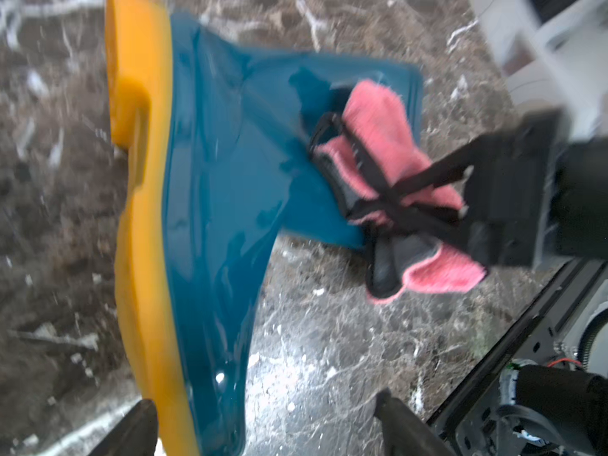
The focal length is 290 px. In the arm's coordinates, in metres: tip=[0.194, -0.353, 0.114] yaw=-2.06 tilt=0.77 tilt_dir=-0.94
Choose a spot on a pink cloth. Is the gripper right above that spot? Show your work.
Pink cloth: pixel (388, 144)
Where the gripper would land: (205, 365)
Offset right in the picture ≈ 0.111 m
Offset up in the picture ≈ 0.141 m
Picture right, in the arm's axes = (cos(yaw), sin(yaw)) = (cos(-2.06), sin(-2.06)) = (-0.470, -0.883)
Picture up, in the arm's axes = (-sin(yaw), cos(yaw)) = (0.883, -0.470)
Move = offset right · picture right + offset up · picture up = 0.111 · (-0.470, -0.883) + 0.141 · (0.883, -0.470) = (0.072, -0.164) m
New position = tip + move = (0.194, -0.353) + (0.072, -0.164) = (0.266, -0.517) m
Length of the move = √(0.072² + (-0.164)²) = 0.179 m
Lined up (within 0.02 m)? 0.179 ≥ 0.02, so no
